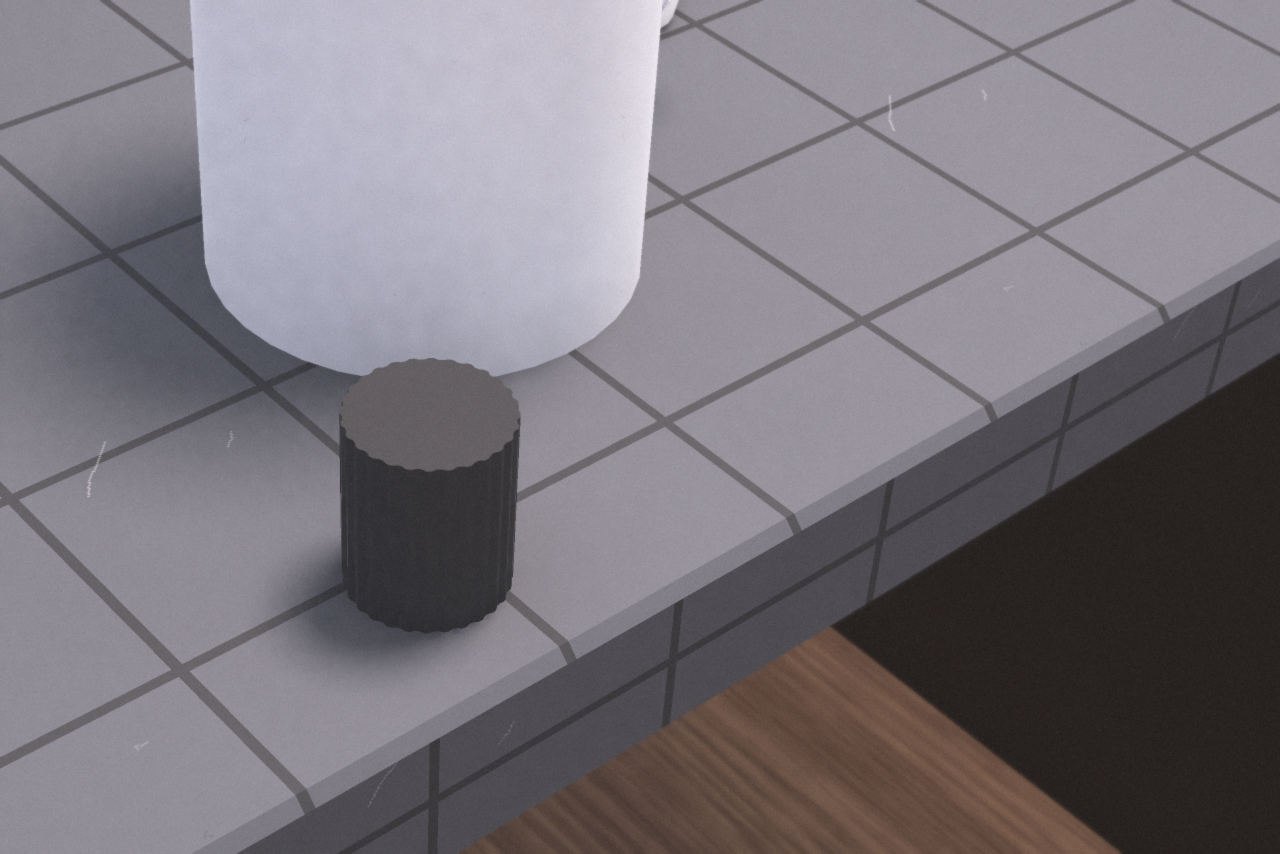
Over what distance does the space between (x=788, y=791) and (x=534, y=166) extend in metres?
0.926

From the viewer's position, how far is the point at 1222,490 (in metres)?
1.075

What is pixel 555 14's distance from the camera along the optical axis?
13.34 inches

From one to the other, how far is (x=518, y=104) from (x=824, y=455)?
0.072 m

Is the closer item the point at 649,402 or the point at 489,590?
the point at 489,590

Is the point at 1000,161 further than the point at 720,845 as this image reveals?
No

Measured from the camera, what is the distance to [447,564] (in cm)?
32.2

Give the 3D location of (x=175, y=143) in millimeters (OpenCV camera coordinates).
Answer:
(-83, -50, 422)

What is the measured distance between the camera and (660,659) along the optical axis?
0.347 meters

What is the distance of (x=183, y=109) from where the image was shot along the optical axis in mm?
431

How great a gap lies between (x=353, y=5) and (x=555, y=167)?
42 millimetres

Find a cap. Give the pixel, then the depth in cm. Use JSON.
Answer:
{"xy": [428, 493], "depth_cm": 31.4}

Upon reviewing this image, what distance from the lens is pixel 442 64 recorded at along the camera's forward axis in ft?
1.108

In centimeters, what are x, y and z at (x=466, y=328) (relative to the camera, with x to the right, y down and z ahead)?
(-2.7, -1.5, 36.8)

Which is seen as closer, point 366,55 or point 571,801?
point 366,55

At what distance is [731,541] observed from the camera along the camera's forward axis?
1.146ft

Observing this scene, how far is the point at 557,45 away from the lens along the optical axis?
34.3 cm

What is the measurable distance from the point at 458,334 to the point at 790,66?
0.392 feet
